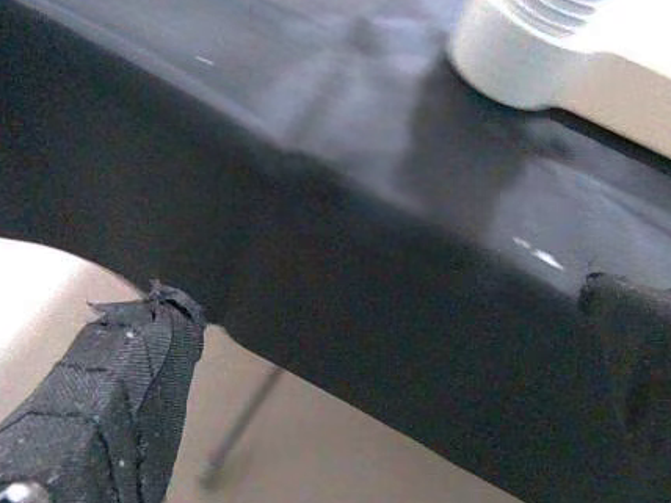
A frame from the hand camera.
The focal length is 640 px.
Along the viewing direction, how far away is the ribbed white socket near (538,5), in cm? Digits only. 23.9
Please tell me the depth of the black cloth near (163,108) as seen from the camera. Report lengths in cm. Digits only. 21.8
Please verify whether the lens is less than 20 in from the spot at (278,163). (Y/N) Y.
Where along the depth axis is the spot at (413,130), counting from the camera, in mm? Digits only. 242
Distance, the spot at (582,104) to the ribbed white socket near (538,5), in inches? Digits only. 2.1
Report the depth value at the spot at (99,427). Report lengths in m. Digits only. 0.066
